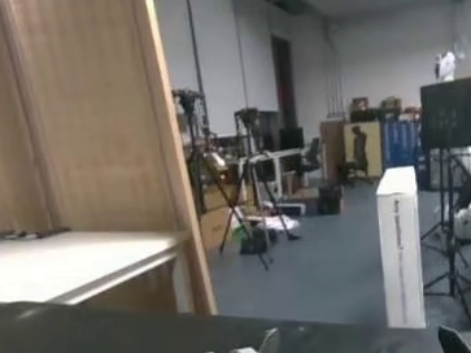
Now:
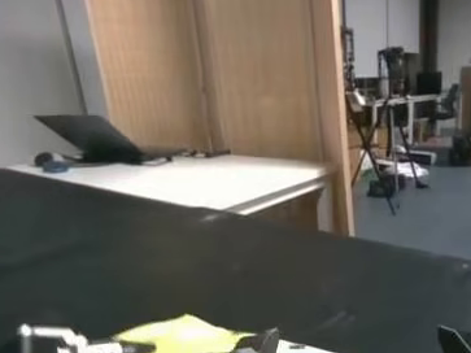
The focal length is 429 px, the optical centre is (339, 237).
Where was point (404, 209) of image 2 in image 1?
[276, 264]
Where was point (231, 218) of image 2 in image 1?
[55, 311]
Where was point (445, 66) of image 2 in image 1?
[305, 122]
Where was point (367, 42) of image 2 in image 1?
[228, 102]
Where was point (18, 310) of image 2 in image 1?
out of view
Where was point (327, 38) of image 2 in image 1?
[162, 108]
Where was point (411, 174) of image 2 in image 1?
[282, 227]
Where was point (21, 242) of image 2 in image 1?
out of view
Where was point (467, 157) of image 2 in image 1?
[334, 205]
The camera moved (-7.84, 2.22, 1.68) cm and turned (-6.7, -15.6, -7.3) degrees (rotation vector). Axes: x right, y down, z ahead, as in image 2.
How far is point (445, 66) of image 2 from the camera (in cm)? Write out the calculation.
Match in image 1: (305, 122)
Lens distortion: small
Corrected for the turn = (305, 122) rotated by (6.7, 15.6, 7.3) degrees = (443, 67)
Parallax in x = 443 - 445 = -2 px, too small to triangulate
Depth by eye ≈ 702.4 cm
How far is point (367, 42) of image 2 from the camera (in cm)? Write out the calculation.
Match in image 1: (228, 102)
Lens distortion: small
Corrected for the turn = (228, 102) rotated by (6.7, 15.6, 7.3) degrees = (366, 43)
Parallax in x = 366 - 367 = -1 px, too small to triangulate
Depth by eye ≈ 649.5 cm
